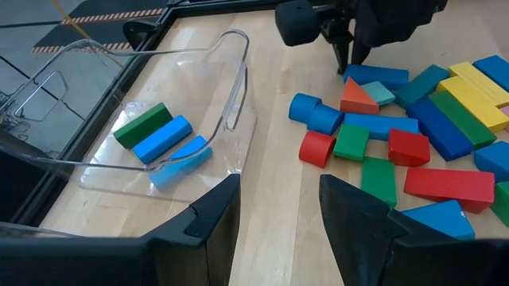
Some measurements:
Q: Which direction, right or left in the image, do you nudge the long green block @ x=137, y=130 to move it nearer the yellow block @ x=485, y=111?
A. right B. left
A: A
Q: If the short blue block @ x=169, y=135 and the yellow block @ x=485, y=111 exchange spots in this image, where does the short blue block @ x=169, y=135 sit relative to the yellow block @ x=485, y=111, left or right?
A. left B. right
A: B
